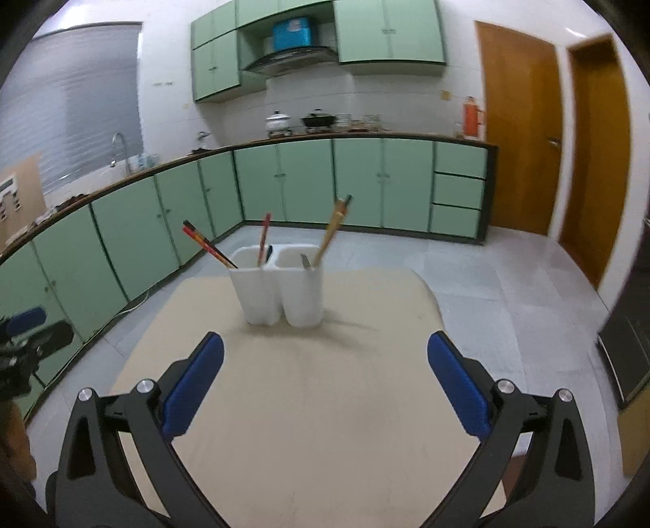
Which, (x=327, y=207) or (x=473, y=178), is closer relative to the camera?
(x=473, y=178)

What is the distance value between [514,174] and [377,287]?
7.180 feet

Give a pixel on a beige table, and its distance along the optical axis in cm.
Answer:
(305, 406), 28.7 cm

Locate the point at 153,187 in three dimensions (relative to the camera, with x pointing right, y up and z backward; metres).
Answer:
(-1.108, 0.506, -1.265)

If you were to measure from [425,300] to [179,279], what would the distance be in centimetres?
162.0

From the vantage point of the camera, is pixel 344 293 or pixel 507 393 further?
pixel 344 293

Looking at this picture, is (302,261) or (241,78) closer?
(302,261)

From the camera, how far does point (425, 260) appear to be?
1.541 m

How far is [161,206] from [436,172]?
1.877m

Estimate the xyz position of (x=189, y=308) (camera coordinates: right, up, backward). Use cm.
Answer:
(-29.1, -9.0, -47.1)

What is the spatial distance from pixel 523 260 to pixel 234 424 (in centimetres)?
199.7

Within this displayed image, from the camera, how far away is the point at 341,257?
5.420 ft

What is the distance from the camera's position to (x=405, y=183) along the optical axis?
1646 millimetres

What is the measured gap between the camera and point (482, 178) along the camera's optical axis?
141.4 cm

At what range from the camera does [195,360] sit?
3.54 inches

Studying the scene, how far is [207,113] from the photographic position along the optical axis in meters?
2.099

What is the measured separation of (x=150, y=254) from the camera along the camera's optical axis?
132.9 cm

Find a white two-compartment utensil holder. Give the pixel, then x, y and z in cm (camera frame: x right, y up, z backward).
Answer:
(282, 291), at (-6.9, -3.9, -38.6)

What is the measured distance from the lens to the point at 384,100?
1797mm
